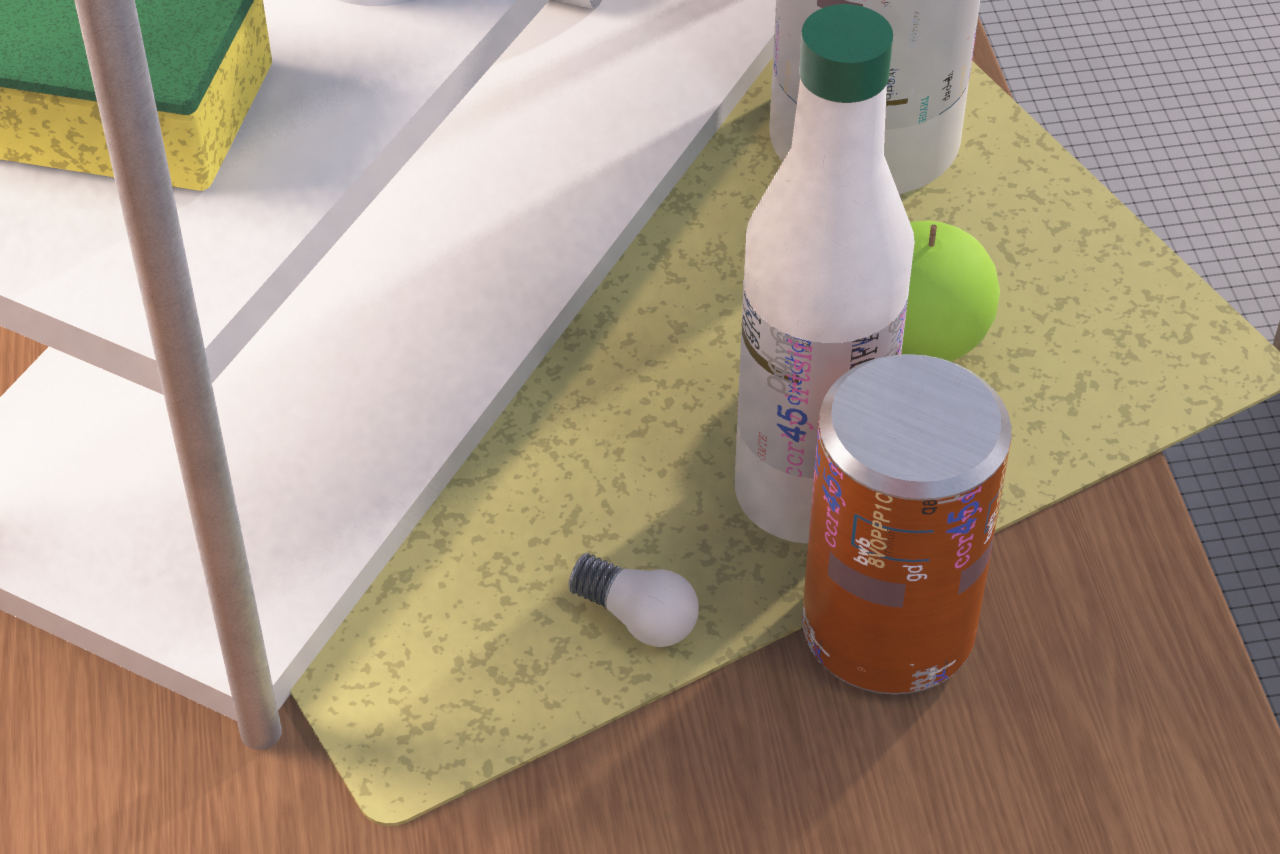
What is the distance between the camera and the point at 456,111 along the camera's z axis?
1.076m

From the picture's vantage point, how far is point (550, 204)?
1.035 m

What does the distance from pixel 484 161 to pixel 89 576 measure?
0.892ft

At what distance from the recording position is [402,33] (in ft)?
2.728

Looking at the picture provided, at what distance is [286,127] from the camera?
2.621 feet

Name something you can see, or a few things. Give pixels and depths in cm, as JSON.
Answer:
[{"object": "bottle", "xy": [819, 265], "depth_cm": 81.9}]

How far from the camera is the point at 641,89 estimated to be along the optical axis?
108.6 cm

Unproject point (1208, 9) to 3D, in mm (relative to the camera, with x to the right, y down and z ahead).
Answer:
(614, -451, 2553)

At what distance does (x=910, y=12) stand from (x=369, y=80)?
10.62 inches

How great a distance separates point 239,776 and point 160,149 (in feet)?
0.953

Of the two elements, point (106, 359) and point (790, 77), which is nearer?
point (106, 359)

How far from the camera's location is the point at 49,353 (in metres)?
0.977

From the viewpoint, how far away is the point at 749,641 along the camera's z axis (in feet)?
2.944

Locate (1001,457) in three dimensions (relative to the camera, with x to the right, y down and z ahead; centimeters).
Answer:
(12.3, 1.0, 80.1)

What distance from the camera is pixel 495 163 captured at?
1.053 m

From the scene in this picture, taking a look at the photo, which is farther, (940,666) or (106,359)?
(940,666)

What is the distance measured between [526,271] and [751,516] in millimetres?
156

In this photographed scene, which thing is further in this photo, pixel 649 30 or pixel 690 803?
pixel 649 30
